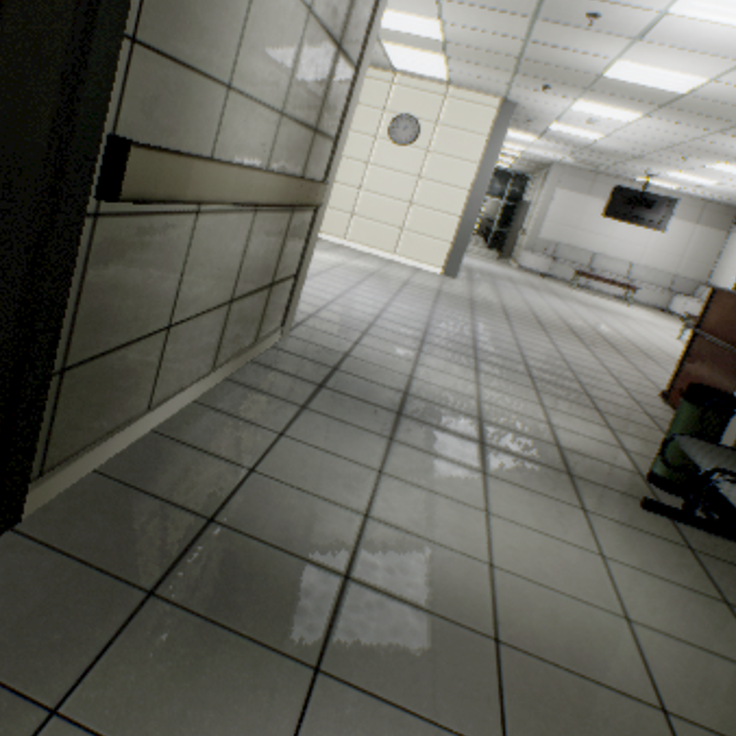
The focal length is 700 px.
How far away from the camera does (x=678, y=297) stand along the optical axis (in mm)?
21023

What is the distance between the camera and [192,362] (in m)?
3.27

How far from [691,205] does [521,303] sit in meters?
11.6

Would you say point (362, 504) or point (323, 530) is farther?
point (362, 504)

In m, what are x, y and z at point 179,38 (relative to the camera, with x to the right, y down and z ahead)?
(-0.58, -1.02, 2.02)

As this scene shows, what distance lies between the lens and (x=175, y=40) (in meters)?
2.00

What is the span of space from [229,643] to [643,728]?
4.01 ft

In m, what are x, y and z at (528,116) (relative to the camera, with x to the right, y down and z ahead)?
(2.98, -4.95, 14.13)

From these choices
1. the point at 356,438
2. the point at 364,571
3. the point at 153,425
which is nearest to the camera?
the point at 364,571

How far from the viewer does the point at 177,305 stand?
280 cm

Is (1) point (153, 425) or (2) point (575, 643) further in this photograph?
(1) point (153, 425)

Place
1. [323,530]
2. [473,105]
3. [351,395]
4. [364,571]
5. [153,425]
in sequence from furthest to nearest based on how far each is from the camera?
[473,105] > [351,395] > [153,425] > [323,530] > [364,571]

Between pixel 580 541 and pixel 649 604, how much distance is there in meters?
0.43

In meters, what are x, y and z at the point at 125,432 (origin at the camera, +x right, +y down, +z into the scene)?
(-0.97, 0.25, 2.64)

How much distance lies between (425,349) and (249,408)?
307 cm

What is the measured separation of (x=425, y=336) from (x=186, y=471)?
180 inches

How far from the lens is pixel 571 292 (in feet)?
62.2

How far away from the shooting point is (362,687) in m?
1.93

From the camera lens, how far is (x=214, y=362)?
144 inches

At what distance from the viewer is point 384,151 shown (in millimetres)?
13267

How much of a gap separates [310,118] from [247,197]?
42.3 inches

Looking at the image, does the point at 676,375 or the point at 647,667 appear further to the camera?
the point at 676,375

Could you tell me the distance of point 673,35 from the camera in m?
7.00
